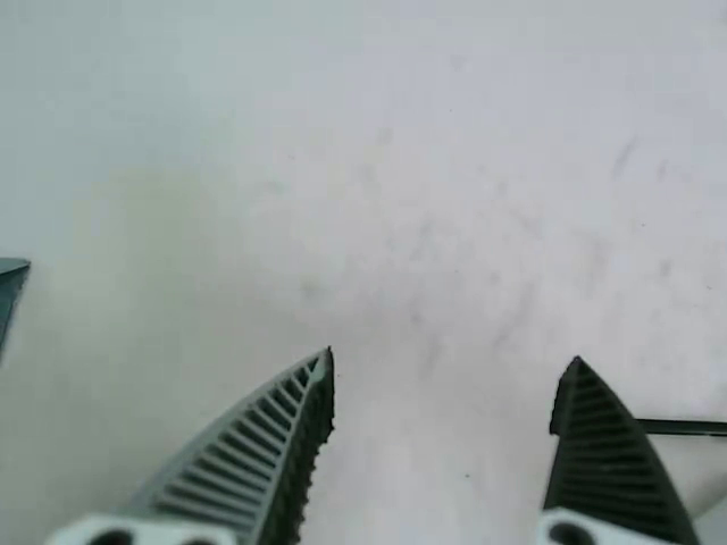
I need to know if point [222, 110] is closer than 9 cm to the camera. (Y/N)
N
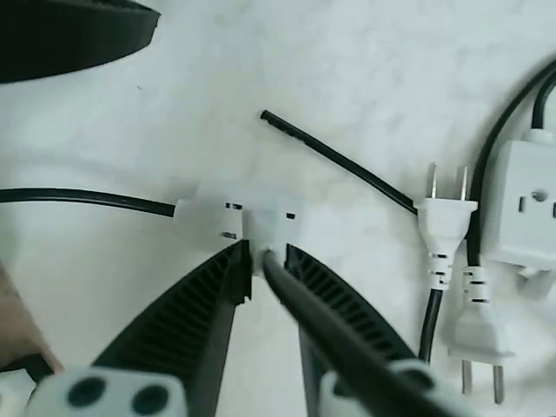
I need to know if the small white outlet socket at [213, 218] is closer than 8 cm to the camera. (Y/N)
N
